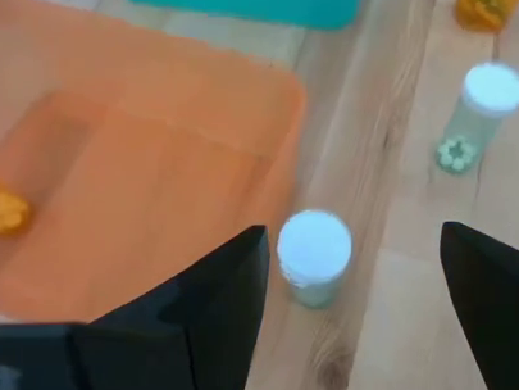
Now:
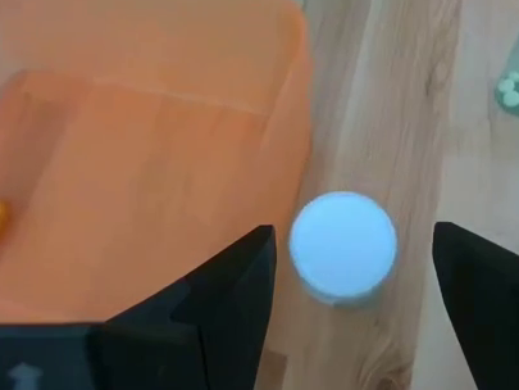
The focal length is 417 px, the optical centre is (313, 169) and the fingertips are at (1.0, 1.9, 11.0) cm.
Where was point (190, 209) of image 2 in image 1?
[190, 222]
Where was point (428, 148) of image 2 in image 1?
[381, 188]
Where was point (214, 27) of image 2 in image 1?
[229, 84]
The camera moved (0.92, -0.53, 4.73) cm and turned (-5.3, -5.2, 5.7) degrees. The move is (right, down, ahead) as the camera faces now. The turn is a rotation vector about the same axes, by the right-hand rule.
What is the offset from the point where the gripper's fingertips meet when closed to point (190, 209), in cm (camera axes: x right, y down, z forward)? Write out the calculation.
Match in image 1: (190, 222)
Lens distortion: small
Without the rotation = (190, 222) rotated by (5.3, 5.2, -5.7) degrees = (235, 192)
Parallax in x = 235 - 190 = 45 px
Pixels from centre = 235 - 313 = -78 px
Depth = (focal length * move right - pixels from centre * move ahead) / parallax = (417 * 0.92 - (-78) * 4.73) / 45 = (383.64 - (-368.94)) / 45 = 752.58 / 45 = 16.7 cm
Right of the camera = (x - centre x) * depth / focal length = (190 - 313) * 16.7 / 417 = -4.9 cm
Down from the camera = (y - centre y) * depth / focal length = (209 - 169) * 16.7 / 417 = 1.6 cm
From the fingertips = (right, down, depth) - fingertips = (-4.9, 1.6, 16.7) - (1.0, 1.9, 11.0) = (-5.9, -0.3, 5.7) cm
If I closed now, would that point be between the fingertips? no
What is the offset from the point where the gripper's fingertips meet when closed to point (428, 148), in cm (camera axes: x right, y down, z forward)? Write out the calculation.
Match in image 1: (381, 188)
Lens distortion: small
Without the rotation = (381, 188) rotated by (5.3, 5.2, -5.7) degrees = (420, 141)
Parallax in x = 420 - 428 = -8 px, too small to triangulate
Depth by eye ≈ 17.5 cm
Right of the camera = (x - centre x) * depth / focal length = (428 - 313) * 17.5 / 417 = 4.8 cm
Down from the camera = (y - centre y) * depth / focal length = (148 - 169) * 17.5 / 417 = -0.9 cm
From the fingertips = (right, down, depth) - fingertips = (4.8, -0.9, 17.5) - (1.0, 1.9, 11.0) = (3.8, -2.8, 6.5) cm
If I closed now, would that point be between the fingertips? no
